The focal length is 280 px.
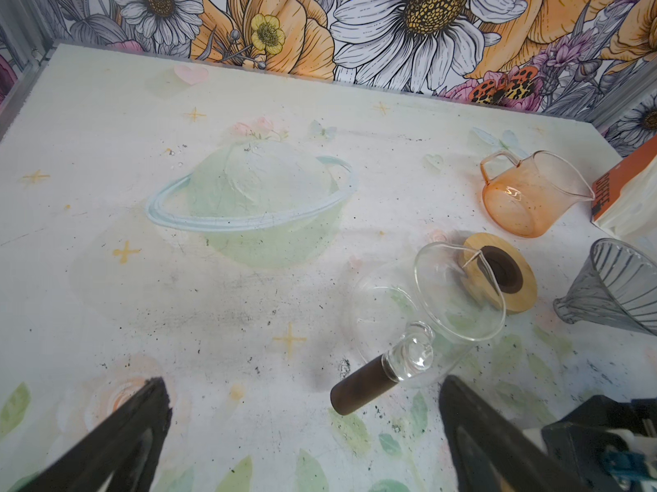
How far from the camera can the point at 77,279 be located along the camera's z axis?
24.2 centimetres

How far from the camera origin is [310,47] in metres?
0.49

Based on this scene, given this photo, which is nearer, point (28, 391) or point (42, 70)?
point (28, 391)

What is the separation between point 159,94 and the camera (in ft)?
1.25

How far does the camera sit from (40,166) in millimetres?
281

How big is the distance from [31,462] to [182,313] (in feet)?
0.43

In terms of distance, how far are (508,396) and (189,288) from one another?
34.9 centimetres

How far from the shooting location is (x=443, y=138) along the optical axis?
52.1cm

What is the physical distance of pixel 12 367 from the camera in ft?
0.66

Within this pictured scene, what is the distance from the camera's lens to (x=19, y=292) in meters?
0.22

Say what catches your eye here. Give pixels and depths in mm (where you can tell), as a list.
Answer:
- grey ribbed dripper (630,294): 360 mm
- brown handle (365,390): 208 mm
- orange pack (646,183)

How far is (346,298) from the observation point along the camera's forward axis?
0.31 m

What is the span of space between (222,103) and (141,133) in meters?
0.13

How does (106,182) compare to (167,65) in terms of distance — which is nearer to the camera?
(106,182)

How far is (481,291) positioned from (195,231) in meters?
0.33

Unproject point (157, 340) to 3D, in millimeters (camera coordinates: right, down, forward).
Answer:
(-155, 79, 239)

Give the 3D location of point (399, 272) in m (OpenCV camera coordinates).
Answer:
(0.085, 0.029, 0.350)

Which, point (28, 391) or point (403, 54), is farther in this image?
point (403, 54)
